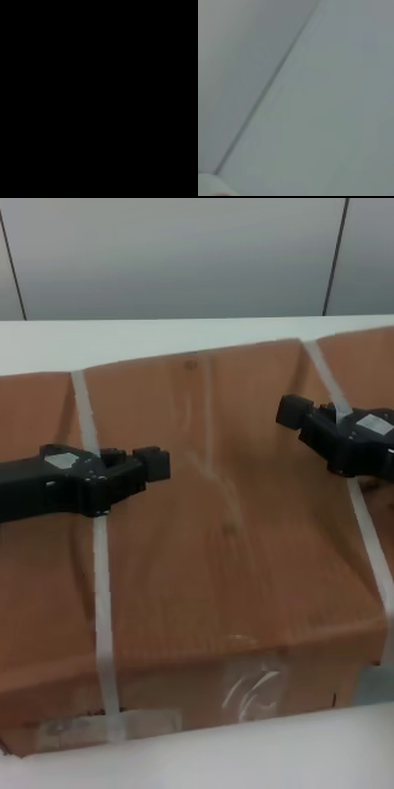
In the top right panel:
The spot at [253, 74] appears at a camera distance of 0.783m.
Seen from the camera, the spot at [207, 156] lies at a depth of 0.818m.
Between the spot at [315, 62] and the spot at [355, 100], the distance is 0.083m.
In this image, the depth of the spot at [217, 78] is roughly 0.741m.
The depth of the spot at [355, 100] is 0.762m.
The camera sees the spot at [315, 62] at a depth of 0.783m.
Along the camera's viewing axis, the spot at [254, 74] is 0.784m out.
